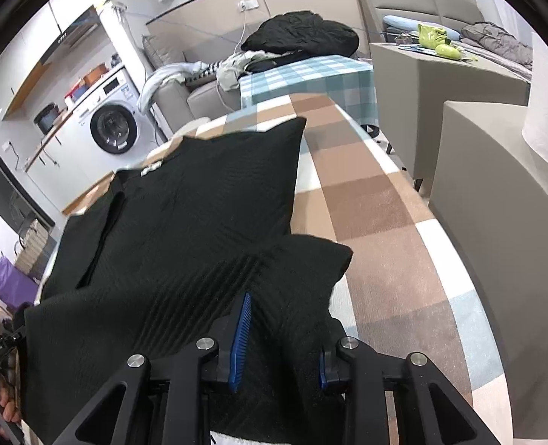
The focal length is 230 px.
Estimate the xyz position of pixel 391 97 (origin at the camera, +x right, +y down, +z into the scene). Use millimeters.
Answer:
(376, -414, 594)

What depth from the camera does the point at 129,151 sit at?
5.503ft

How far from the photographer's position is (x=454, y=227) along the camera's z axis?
0.737 feet

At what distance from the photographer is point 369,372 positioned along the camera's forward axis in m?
0.061

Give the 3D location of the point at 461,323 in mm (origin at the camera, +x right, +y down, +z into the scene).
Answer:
(115, 58, 95)

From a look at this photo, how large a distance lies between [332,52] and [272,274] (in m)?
1.569

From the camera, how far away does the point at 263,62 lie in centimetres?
119.5

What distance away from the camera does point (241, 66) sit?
120.7 cm

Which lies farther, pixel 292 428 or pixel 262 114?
pixel 262 114

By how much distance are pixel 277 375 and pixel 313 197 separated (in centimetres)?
14.6

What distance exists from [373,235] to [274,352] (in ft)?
0.349

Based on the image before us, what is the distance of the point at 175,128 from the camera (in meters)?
1.501

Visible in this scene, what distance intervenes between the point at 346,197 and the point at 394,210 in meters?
0.044

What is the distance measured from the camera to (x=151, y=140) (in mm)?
1684

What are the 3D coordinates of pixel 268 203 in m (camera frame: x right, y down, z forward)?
(-0.004, -0.017, 0.202)

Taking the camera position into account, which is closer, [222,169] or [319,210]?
[319,210]

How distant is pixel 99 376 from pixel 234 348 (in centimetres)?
17.1

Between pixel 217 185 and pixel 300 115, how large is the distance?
0.187 metres

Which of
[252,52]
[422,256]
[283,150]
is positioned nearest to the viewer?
[422,256]

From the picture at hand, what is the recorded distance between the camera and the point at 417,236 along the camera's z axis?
14.5cm

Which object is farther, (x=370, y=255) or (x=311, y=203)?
(x=311, y=203)

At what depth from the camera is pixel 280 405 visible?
101mm

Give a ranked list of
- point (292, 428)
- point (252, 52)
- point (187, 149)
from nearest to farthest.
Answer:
1. point (292, 428)
2. point (187, 149)
3. point (252, 52)
